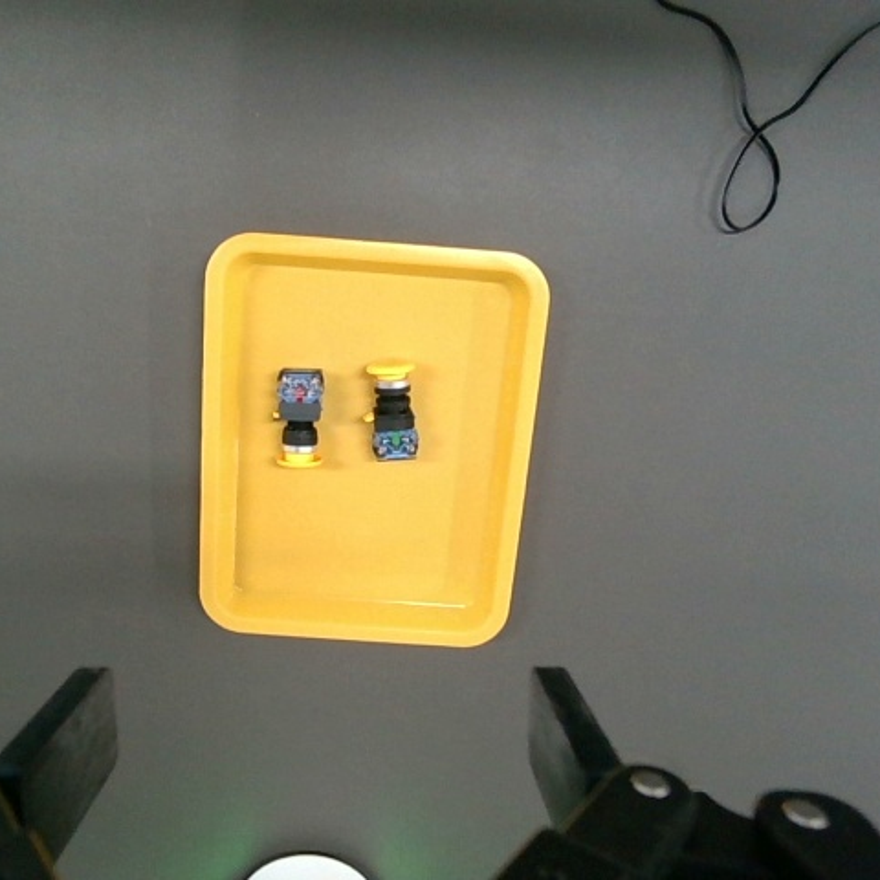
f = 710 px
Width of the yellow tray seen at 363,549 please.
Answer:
0.264 metres
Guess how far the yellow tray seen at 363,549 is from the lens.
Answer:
0.625 metres
